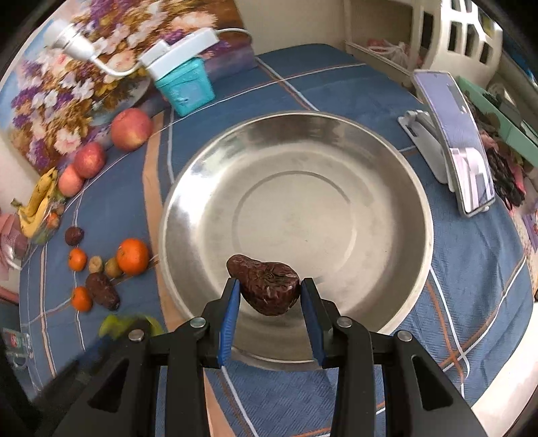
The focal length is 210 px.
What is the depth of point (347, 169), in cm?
18.5
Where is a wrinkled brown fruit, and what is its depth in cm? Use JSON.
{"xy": [269, 285], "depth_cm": 11.1}
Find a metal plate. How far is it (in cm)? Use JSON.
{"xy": [309, 192], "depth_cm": 18.7}
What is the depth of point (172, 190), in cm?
18.1
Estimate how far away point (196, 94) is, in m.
0.261
